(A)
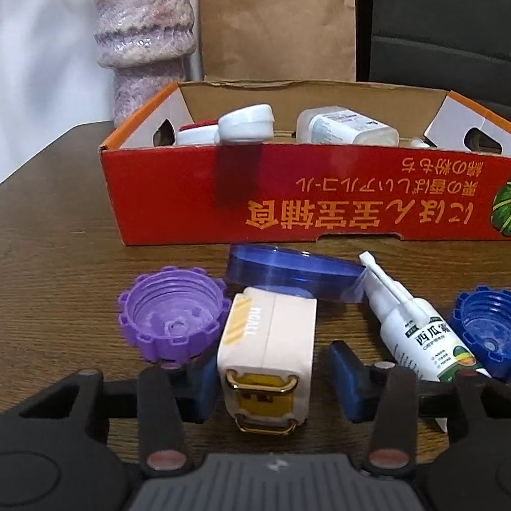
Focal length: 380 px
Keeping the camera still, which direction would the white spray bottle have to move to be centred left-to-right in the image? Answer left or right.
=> Left.
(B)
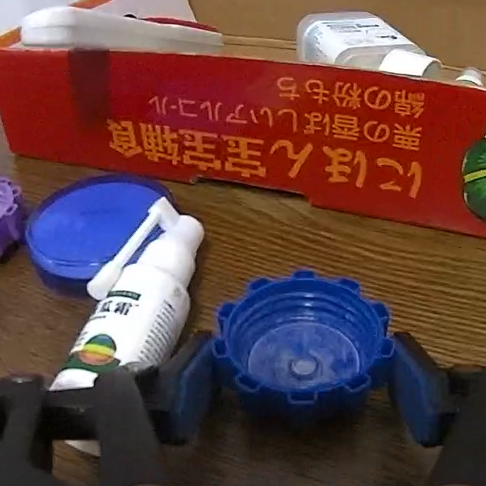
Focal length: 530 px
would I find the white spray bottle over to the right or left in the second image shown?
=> Left.
